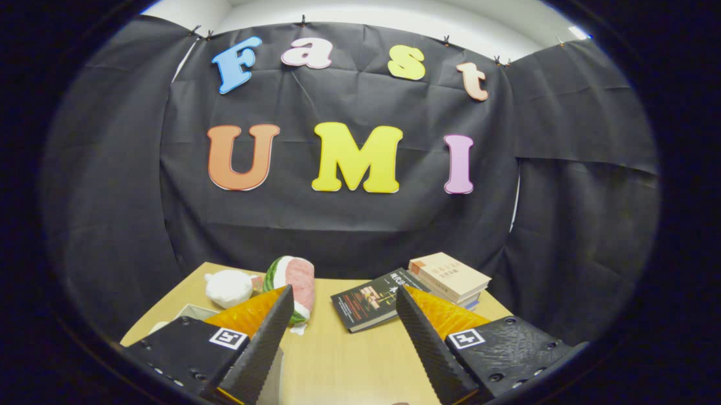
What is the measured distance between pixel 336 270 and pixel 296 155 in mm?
569

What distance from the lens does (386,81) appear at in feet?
2.57

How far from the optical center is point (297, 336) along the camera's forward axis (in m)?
0.42

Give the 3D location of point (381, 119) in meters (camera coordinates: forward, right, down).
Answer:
(0.809, 0.092, -0.395)

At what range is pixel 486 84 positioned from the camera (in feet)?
2.77

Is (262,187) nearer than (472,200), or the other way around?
(262,187)

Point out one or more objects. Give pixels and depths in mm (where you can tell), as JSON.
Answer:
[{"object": "dark book", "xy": [368, 302], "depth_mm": 529}, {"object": "toy watermelon slice", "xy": [295, 282]}, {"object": "pale upright panel", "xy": [273, 381]}]

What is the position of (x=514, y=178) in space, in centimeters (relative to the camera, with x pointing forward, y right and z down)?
(93.2, 86.8, -14.3)

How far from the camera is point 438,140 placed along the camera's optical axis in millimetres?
860

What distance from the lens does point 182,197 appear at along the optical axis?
0.70 m

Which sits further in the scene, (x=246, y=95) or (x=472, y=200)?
(x=472, y=200)

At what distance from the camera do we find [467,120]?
0.87m

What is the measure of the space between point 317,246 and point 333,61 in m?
0.95

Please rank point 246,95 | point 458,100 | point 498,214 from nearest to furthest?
point 246,95 < point 458,100 < point 498,214

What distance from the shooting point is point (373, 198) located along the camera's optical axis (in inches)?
33.11

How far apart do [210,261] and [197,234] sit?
165mm

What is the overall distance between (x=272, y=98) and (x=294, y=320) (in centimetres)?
92.6

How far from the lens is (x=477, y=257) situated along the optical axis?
3.223 ft
